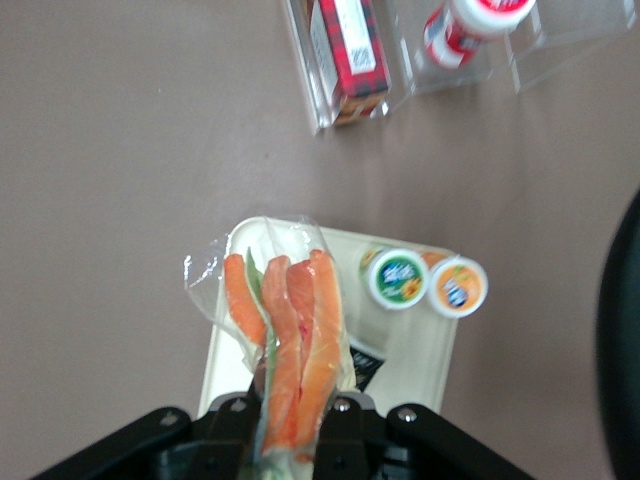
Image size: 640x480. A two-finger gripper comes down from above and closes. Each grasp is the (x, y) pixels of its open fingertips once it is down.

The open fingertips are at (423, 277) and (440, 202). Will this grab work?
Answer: No

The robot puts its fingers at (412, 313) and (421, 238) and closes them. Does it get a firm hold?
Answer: Yes

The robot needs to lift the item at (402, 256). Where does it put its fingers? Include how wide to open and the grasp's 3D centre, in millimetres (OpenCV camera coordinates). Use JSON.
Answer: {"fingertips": [[413, 311], [422, 242]], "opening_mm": 69, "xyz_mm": [92, 36, 382]}

